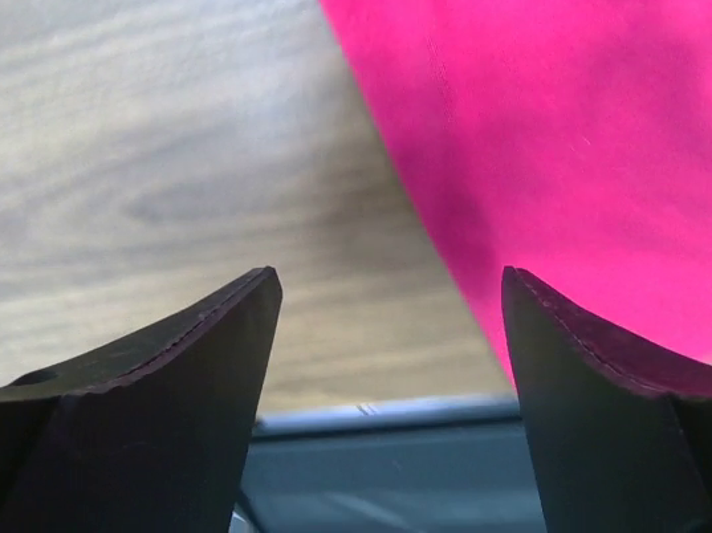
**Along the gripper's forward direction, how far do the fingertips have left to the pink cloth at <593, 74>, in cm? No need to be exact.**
About 3 cm, forward only.

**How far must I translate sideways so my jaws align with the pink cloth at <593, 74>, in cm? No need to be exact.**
My estimate is 5 cm right.

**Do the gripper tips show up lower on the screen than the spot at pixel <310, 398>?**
No.

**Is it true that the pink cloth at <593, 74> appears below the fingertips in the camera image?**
No.

